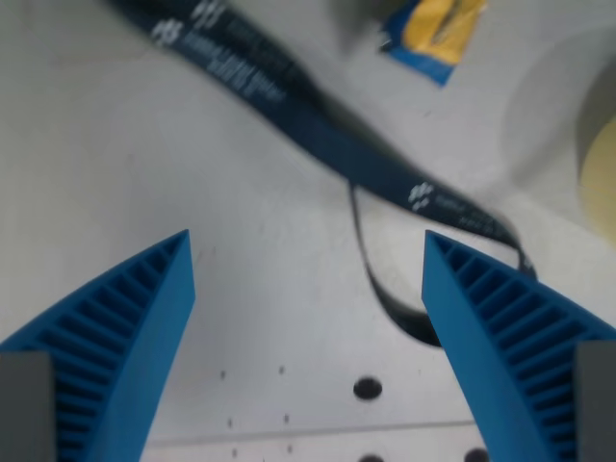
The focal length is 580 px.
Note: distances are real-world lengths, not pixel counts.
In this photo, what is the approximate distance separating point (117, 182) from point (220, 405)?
0.505 feet

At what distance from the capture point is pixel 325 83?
0.289 m

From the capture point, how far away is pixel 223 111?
292mm

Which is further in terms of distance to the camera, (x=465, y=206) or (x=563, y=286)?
(x=563, y=286)

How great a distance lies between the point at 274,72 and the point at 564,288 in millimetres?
205

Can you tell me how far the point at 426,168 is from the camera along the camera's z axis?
12.10 inches

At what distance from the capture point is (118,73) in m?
0.285

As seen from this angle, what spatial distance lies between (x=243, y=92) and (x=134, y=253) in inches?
4.32

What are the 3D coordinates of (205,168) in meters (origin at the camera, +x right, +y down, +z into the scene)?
(-0.055, -0.036, 0.304)

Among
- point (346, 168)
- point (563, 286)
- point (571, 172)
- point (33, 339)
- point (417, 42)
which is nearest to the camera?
point (33, 339)

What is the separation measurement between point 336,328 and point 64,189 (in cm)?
16.9

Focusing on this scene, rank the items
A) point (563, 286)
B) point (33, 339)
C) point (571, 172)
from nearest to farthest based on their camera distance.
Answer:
point (33, 339), point (571, 172), point (563, 286)

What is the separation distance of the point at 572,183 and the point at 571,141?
23mm

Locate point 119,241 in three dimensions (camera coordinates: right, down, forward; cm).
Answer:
(-10.5, 0.2, 32.0)

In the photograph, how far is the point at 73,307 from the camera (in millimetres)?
110

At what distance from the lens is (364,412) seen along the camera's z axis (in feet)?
1.216

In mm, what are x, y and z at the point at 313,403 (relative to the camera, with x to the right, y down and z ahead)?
(1, 105, 367)

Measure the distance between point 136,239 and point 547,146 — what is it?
224mm

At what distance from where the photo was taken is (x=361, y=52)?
0.283 m

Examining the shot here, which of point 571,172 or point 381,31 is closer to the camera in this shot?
point 381,31

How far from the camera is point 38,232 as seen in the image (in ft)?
1.040

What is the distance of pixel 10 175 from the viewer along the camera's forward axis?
30.4 centimetres

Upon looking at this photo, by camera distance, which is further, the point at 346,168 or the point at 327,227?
the point at 327,227
